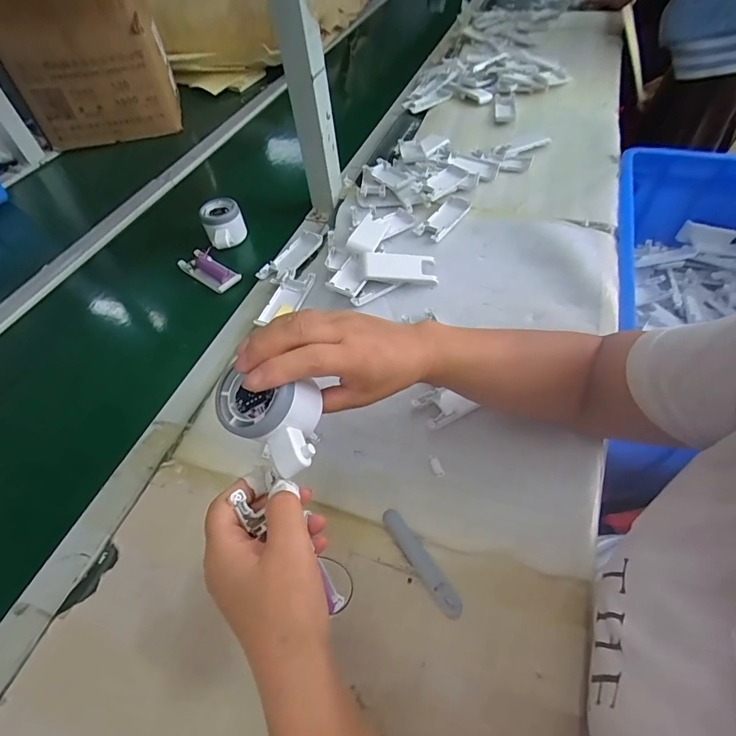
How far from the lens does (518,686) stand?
307mm

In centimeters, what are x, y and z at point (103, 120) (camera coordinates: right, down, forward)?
(-54.7, -51.2, 88.7)

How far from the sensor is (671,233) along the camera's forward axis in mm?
785

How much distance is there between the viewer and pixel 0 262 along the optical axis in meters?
0.812

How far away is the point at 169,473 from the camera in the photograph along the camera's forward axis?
0.425m

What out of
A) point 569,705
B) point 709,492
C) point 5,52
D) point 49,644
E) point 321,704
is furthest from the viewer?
point 5,52

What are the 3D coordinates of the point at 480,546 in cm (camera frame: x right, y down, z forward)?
(9.4, 14.9, 35.9)

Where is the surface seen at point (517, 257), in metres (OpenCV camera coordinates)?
(0.196, -0.145, 0.562)

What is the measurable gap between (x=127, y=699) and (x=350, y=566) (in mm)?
188

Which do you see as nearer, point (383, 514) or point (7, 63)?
point (383, 514)

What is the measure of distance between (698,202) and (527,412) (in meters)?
0.644

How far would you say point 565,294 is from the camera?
0.522 m

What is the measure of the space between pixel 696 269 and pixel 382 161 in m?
0.570

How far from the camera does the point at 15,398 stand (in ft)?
2.401

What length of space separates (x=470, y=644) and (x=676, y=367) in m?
0.248

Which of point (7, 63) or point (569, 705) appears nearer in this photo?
point (569, 705)

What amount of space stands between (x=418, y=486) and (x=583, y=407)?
0.534ft

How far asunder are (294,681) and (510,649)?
18.4 cm

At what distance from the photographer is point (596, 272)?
1.754ft

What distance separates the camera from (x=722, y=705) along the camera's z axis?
0.188 meters

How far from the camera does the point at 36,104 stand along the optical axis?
83.6 centimetres

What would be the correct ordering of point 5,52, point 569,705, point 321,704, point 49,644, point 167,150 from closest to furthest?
point 321,704
point 569,705
point 49,644
point 5,52
point 167,150

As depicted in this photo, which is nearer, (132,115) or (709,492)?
(709,492)
